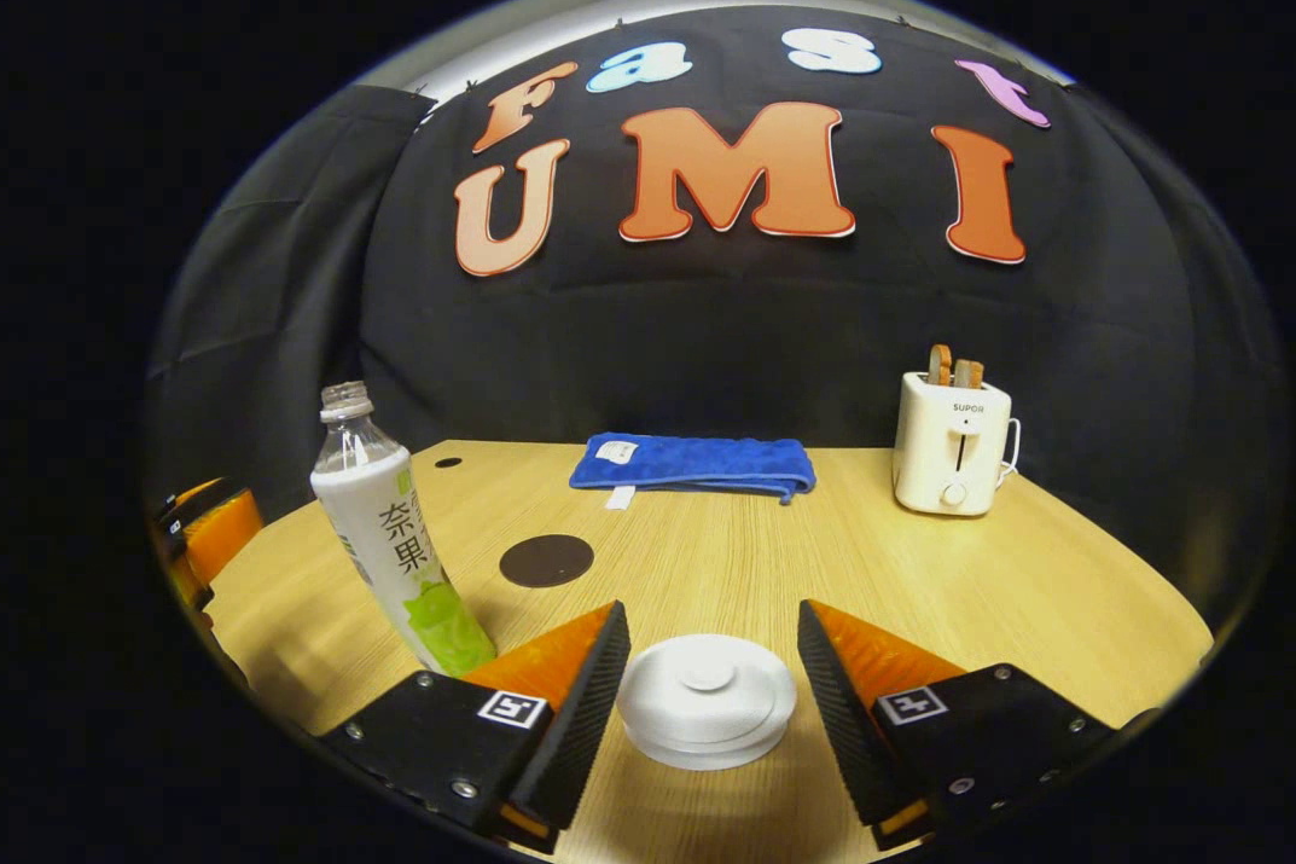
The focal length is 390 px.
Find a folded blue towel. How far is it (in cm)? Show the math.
Position in the image: (692, 462)
Edges: (578, 463), (815, 473)
Size in the image = sqrt((815 - 578)^2 + (473 - 463)^2) = 237 px
Real size ≈ 36.8 cm
Distance = focal length * real size / size in the image = 390 * 36.8 / 237 = 60.6 cm
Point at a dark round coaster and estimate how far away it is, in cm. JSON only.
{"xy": [546, 561], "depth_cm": 35.3}
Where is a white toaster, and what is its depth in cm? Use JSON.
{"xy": [953, 442], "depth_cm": 38.4}
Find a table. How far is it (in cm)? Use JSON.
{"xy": [1017, 574], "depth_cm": 26.4}
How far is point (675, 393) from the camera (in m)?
0.678
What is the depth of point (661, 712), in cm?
11.9
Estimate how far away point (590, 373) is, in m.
0.689
